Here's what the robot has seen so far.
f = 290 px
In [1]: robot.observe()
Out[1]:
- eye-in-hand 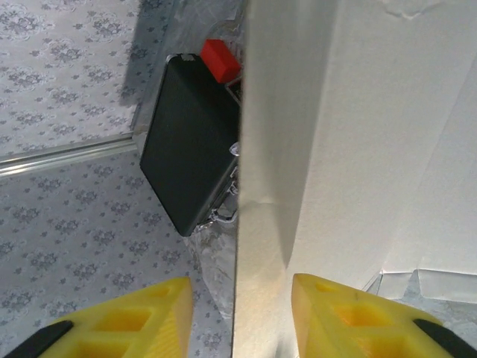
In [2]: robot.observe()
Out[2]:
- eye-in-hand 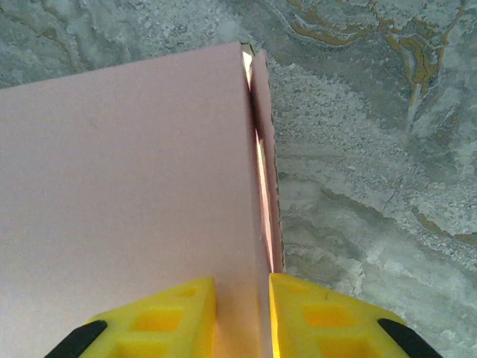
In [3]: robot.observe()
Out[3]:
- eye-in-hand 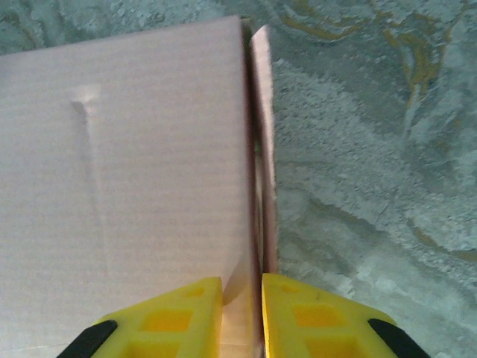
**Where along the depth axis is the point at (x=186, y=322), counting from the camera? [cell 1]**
0.087 m.

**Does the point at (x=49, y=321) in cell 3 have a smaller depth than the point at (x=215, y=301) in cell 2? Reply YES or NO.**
NO.

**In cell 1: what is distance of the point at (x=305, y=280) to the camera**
0.085 m.

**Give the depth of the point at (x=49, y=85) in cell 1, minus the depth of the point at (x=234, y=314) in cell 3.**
0.459 m.

